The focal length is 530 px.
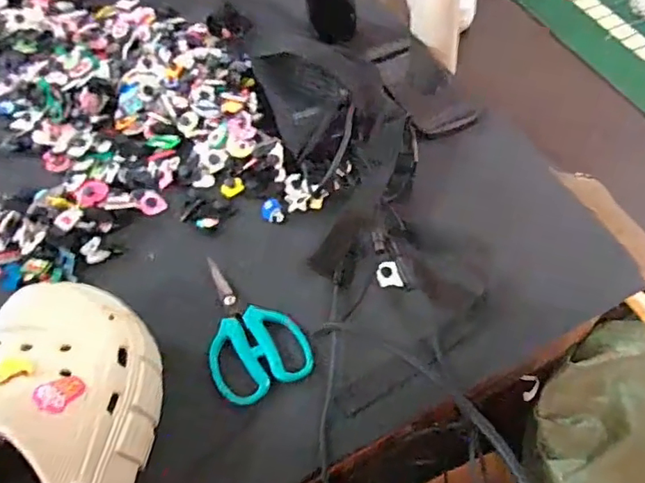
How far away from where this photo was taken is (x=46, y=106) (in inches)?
26.24

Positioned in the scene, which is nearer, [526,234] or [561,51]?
[526,234]

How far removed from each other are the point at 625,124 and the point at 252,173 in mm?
625

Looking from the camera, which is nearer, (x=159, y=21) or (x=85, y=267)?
(x=85, y=267)

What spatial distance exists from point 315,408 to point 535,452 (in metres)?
0.393

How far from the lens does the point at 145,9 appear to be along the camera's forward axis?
0.779 m

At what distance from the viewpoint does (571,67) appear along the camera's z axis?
34.31 inches

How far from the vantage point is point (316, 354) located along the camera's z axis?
46.6cm

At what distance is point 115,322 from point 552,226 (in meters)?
0.428

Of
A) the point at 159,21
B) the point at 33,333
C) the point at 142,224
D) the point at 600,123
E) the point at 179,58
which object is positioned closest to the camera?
the point at 33,333

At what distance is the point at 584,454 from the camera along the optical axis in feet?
2.106

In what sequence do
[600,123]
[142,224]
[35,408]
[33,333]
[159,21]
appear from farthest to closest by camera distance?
[600,123] → [159,21] → [142,224] → [33,333] → [35,408]

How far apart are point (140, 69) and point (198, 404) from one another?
41.5 centimetres

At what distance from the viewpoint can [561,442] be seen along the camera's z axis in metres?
0.655

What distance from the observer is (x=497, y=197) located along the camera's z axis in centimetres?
56.7

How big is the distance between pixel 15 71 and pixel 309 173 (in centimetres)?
39.7

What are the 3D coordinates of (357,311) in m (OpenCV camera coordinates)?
(0.034, 0.066, 0.483)

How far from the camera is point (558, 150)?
89.7cm

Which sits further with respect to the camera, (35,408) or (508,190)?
(508,190)

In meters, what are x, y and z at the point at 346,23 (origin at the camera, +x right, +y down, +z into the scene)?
(0.035, -0.266, 0.707)

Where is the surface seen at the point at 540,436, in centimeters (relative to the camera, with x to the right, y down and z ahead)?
(29.8, 26.7, 66.8)

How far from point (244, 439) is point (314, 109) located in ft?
1.064

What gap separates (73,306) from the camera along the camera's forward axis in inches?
16.70
